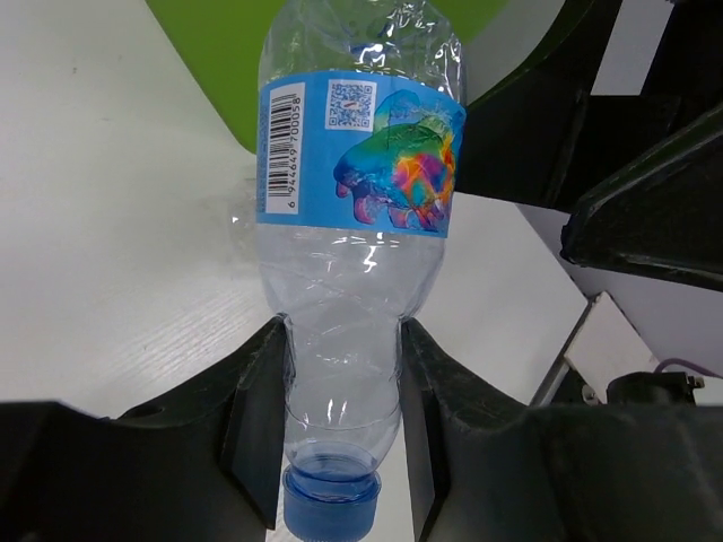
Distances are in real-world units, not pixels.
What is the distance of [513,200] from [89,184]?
30.8cm

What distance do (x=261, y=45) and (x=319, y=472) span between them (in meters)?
0.34

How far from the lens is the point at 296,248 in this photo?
0.11m

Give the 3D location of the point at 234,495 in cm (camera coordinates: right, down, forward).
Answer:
(-2.2, 3.7, 7.5)

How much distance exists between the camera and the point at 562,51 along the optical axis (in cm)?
16.8

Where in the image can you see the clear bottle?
(356,225)

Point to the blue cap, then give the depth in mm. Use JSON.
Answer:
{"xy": [331, 504], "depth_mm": 120}

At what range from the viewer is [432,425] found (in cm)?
7.3

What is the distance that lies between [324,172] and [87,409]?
9.99 inches

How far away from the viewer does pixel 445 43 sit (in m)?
0.11

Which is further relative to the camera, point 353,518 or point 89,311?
point 89,311

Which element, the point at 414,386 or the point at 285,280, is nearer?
the point at 414,386

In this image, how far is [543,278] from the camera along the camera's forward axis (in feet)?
2.04

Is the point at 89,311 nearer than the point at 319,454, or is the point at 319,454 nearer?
the point at 319,454

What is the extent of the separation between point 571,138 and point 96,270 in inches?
12.05

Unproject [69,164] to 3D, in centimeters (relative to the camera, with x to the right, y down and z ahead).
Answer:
(-22.2, -8.5, 32.9)

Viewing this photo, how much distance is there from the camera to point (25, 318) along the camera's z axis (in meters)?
0.27

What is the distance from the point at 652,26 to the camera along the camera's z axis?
512mm

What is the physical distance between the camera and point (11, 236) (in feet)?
0.94
